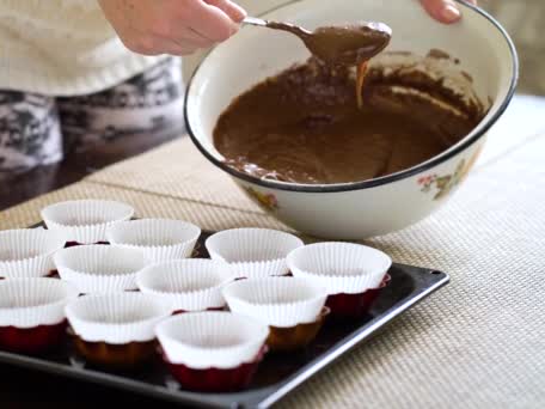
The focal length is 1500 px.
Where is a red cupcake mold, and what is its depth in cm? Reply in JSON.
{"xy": [215, 376], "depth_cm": 93.1}
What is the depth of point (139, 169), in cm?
147.5
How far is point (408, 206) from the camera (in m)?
1.160
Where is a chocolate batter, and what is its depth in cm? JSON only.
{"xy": [336, 126], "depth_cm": 129.7}
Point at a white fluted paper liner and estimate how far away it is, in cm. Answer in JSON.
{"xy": [212, 340], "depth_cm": 97.4}
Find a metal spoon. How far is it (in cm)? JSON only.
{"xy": [337, 40], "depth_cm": 121.5}
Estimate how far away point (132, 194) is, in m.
1.393
